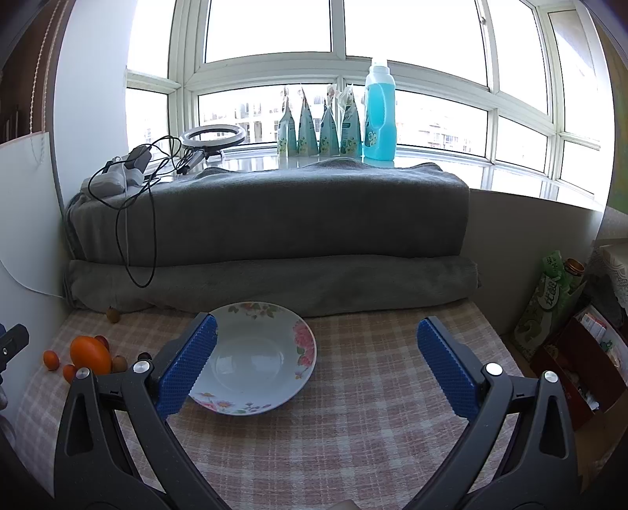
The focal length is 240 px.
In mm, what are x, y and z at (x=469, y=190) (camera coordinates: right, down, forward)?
(258, -96, 339)

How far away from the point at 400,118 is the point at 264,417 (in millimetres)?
1225

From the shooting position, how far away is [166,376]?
61 mm

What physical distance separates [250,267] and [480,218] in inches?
16.21

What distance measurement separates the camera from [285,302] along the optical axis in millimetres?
355

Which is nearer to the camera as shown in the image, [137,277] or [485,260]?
[137,277]

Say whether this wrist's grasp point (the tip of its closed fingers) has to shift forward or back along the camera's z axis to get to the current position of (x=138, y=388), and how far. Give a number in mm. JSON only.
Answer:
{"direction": "back", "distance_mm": 78}

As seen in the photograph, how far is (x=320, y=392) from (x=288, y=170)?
0.322 m

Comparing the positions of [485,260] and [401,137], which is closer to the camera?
[485,260]

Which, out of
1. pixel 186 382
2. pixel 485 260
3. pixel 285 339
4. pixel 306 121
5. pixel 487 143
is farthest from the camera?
pixel 487 143

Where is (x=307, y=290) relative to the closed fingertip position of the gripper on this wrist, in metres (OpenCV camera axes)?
(-0.014, 0.027, 0.229)

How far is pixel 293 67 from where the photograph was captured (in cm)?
81.9

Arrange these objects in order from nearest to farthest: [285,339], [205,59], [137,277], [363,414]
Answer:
[363,414] < [285,339] < [137,277] < [205,59]

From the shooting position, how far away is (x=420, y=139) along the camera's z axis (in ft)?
3.401

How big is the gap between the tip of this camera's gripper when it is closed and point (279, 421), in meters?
0.177

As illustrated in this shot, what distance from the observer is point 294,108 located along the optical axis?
63.4 centimetres

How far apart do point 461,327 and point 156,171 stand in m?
0.575

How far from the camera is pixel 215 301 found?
344 millimetres

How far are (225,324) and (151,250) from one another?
19.8 cm

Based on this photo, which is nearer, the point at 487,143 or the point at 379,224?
the point at 379,224

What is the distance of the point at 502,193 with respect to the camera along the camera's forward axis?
35.2 cm

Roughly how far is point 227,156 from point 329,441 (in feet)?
3.214

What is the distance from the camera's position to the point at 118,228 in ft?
1.083

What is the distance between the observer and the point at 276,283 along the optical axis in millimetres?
359

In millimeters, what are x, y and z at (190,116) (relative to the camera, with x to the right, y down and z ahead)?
(-576, -604, 884)

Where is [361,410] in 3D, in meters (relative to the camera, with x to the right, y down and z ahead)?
(0.051, 0.181, 0.221)

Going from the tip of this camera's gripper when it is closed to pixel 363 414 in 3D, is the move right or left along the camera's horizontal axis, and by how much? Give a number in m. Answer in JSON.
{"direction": "right", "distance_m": 0.052}
